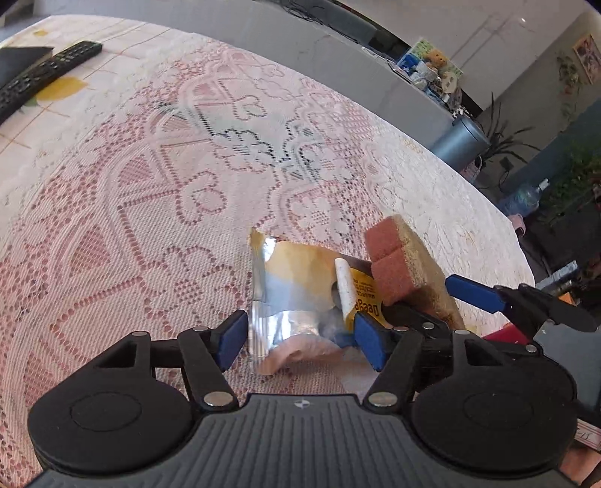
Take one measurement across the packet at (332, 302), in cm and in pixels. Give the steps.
Real size ≈ 7.3 cm
Edges: (252, 301), (380, 303)
Size in pixels = sqrt((380 - 252)^2 + (303 - 301)^2) = 128 px
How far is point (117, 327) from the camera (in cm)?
12.2
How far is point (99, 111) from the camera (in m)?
0.174
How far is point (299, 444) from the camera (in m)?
0.047
